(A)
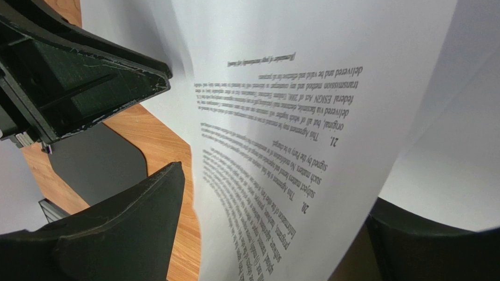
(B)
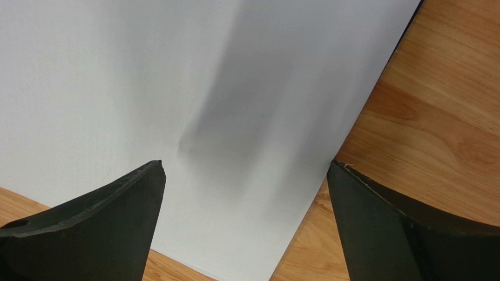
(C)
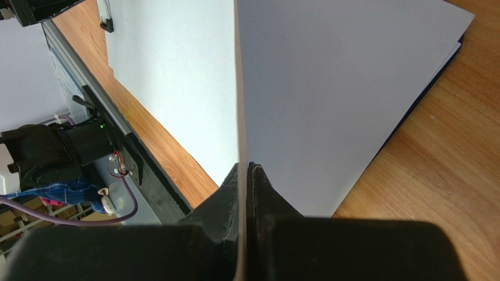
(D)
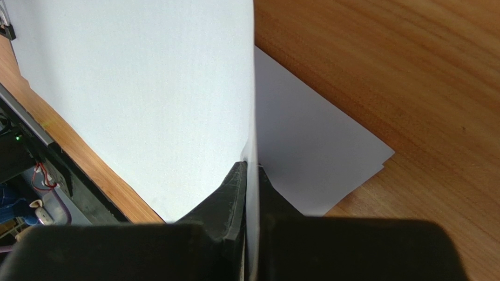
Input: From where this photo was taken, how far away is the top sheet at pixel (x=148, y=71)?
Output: 0.178 meters.
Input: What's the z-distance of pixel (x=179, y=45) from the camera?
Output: 0.149 meters.
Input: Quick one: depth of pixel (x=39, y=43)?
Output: 0.256 meters.
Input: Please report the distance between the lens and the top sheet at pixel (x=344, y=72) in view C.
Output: 0.135 meters.
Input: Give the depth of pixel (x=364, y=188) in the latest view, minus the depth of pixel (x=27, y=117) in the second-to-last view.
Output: -0.618 meters.
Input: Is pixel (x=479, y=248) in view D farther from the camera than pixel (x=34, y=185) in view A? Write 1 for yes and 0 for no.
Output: 0
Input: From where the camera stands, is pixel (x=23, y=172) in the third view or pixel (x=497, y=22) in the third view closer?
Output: Pixel (x=497, y=22) in the third view.
